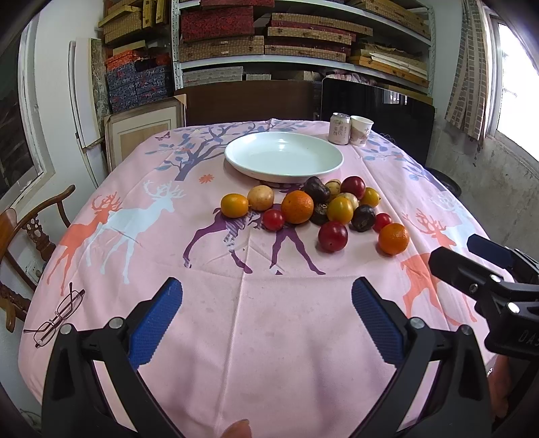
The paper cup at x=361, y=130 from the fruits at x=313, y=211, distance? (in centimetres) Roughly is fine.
I get 40 centimetres.

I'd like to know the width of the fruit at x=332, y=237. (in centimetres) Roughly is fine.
My estimate is 4 centimetres.

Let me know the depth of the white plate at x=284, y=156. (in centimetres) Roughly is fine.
Roughly 47 centimetres.

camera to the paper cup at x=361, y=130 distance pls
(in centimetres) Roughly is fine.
Roughly 52 centimetres.

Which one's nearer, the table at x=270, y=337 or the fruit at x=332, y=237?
It's the table.

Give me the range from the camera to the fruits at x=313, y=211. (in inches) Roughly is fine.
Looks like 12 inches.

